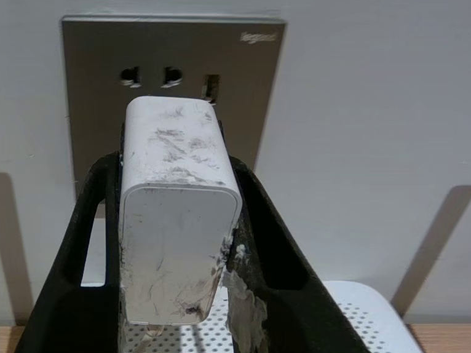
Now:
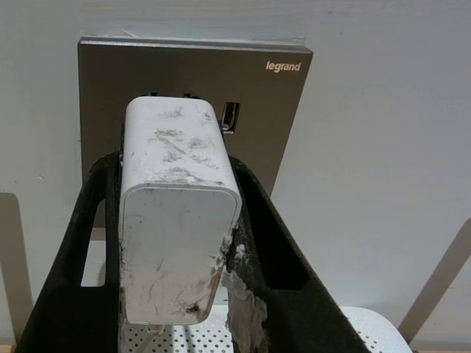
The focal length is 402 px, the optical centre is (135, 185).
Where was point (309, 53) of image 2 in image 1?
[283, 23]
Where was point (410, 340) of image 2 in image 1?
[403, 314]
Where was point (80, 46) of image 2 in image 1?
[63, 23]
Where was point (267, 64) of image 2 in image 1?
[243, 36]
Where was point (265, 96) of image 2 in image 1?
[243, 67]
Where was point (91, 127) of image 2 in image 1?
[78, 103]
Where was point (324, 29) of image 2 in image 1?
[298, 1]
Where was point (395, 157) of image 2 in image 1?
[375, 127]
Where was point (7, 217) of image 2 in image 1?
[1, 196]
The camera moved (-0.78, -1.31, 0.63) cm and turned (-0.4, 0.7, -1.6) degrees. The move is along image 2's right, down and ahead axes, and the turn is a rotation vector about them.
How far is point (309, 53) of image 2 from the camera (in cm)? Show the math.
Match in image 1: (283, 23)
Lens distortion: small
With the camera's turn undone = (283, 23) rotated by (0.4, -0.7, 1.6) degrees = (282, 25)
Parallax in y = 25 - 53 = -28 px
Pixels from centre = 25 - 185 = -160 px
Depth = (focal length * move down - pixels from centre * move ahead) / parallax = (402 * (-1.31) - (-160) * 0.63) / (-28) = (-526.62 - (-100.8)) / (-28) = -425.82 / (-28) = 15.2 cm
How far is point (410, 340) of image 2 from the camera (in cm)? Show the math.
Match in image 1: (403, 314)
Lens distortion: small
With the camera's turn undone = (403, 314) rotated by (0.4, -0.7, 1.6) degrees = (392, 317)
Parallax in y = 317 - 340 = -23 px
Pixels from centre = 317 - 185 = 132 px
Depth = (focal length * move down - pixels from centre * move ahead) / parallax = (402 * (-1.31) - 132 * 0.63) / (-23) = (-526.62 - 83.16) / (-23) = -609.78 / (-23) = 26.5 cm
